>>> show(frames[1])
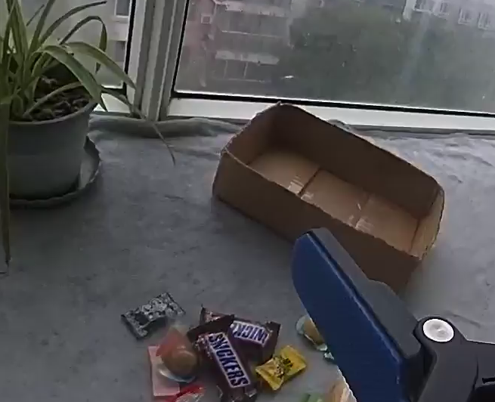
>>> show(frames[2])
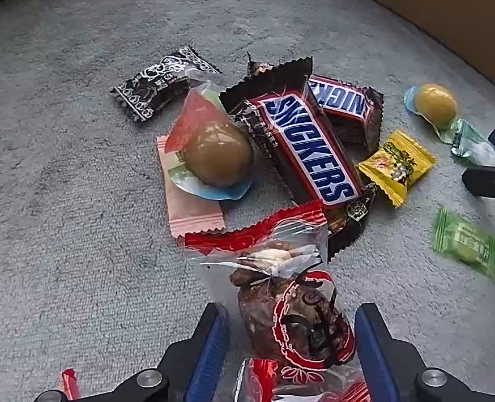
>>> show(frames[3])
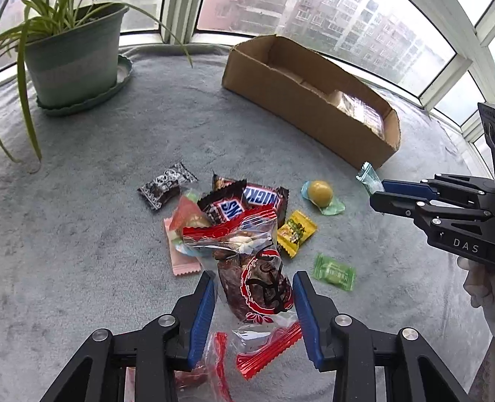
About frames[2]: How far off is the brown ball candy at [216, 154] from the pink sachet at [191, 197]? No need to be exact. The direct distance between the pink sachet at [191, 197] and the brown ball candy at [216, 154] works out to 2 centimetres.
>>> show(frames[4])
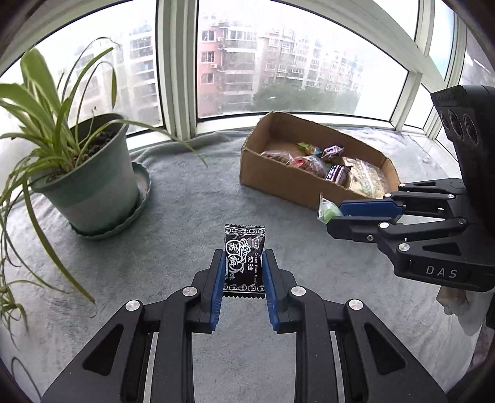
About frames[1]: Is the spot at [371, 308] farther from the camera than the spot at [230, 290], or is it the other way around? Between the spot at [371, 308] and the spot at [230, 290], the greater distance from the camera belongs to the spot at [230, 290].
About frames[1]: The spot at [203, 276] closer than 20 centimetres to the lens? nope
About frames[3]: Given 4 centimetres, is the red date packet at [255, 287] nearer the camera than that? nope
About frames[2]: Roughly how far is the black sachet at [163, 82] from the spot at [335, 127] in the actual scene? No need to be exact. The estimated distance from the spot at [335, 127] to the black sachet at [163, 82] is 8 centimetres.
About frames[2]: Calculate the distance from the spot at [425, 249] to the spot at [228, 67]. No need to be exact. The real-world distance between the spot at [425, 249] and the spot at [228, 67] is approximately 14 centimetres.
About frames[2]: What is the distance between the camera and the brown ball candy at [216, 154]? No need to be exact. Seen from the camera, the brown ball candy at [216, 154] lies at a depth of 13 centimetres.
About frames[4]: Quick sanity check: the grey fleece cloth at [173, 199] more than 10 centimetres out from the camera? yep
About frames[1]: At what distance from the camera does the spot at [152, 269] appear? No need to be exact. The range from the camera to the spot at [152, 269] is 44 centimetres.
